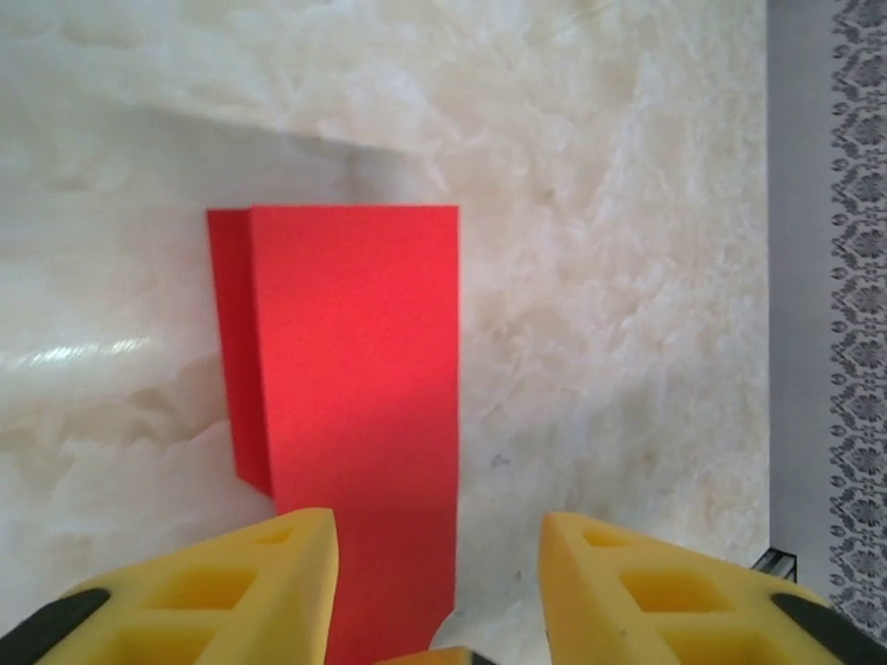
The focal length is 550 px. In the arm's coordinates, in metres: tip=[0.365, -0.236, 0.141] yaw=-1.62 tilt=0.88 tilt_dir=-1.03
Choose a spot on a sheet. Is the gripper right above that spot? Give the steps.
Sheet: at (354, 402)
Going straight down, the gripper lands at: (175, 433)
Gap right in the picture ≈ 0.041 m
Gap up in the picture ≈ 0.011 m
Picture right, in the arm's axes = (cos(yaw), sin(yaw)) = (cos(-1.62), sin(-1.62)) = (-0.049, -0.999)
Picture up, in the arm's axes = (-sin(yaw), cos(yaw)) = (0.999, -0.049)
Move = gap right × picture right + gap up × picture up = 0.041 × (-0.049, -0.999) + 0.011 × (0.999, -0.049) = (0.009, -0.041) m
Target = tip + move = (0.365, -0.236) + (0.009, -0.041) = (0.374, -0.277) m
Distance to move = √(0.009² + (-0.041)²) = 0.042 m
Lined up (within 0.02 m)? 0.042 ≥ 0.02, so no
